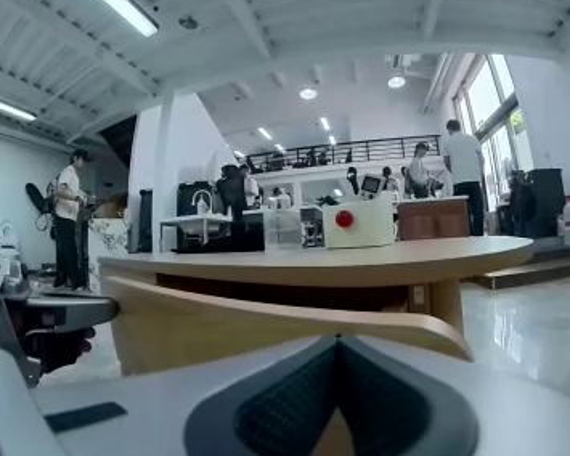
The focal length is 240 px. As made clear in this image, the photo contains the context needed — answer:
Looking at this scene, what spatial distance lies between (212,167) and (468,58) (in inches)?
256.11

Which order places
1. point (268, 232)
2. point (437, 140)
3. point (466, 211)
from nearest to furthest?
point (268, 232), point (466, 211), point (437, 140)

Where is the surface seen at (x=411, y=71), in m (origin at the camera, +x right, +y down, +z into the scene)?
(3.138, -4.096, 4.988)

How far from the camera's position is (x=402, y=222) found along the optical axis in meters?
1.969

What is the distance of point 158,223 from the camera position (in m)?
3.111

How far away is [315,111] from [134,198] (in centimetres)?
461.6

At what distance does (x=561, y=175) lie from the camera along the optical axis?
5.868 ft

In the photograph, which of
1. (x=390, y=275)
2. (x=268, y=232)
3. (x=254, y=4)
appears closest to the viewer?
(x=390, y=275)

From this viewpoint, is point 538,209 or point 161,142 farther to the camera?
point 161,142

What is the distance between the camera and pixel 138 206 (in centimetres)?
377.0

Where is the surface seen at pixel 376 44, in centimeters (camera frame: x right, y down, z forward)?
(99.8, -219.6, 228.9)

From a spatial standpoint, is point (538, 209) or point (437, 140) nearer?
point (538, 209)

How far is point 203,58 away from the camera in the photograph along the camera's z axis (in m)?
2.914

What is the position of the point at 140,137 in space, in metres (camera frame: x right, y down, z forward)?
(-2.480, -1.465, 3.794)

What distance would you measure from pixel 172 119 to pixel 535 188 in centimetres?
492.2

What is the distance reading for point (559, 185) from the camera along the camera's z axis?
180.0cm

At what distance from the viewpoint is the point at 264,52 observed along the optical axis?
2.589 meters

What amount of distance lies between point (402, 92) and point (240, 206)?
16.967ft

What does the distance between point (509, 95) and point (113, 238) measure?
6.974 meters

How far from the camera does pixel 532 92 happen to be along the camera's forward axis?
2.265 meters

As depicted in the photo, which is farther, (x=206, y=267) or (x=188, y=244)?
(x=188, y=244)

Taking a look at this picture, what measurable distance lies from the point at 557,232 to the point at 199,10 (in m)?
4.831

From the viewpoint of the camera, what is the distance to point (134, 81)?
304.2cm
